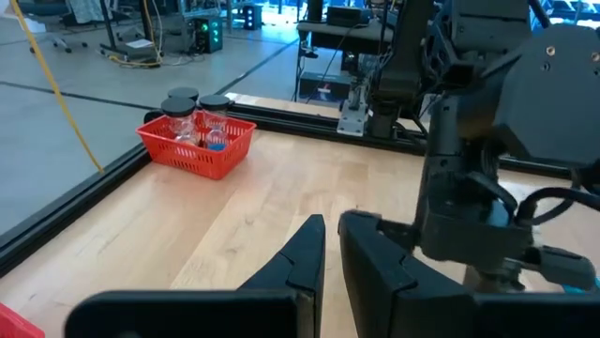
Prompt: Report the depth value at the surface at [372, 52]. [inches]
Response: about 36.8 inches

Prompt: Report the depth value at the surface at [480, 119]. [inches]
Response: about 7.3 inches

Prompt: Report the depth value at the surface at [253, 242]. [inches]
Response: about 14.1 inches

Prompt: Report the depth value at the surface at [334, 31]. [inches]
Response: about 36.2 inches

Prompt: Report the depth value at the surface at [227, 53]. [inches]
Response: about 174.1 inches

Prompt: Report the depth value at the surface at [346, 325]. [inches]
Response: about 11.0 inches

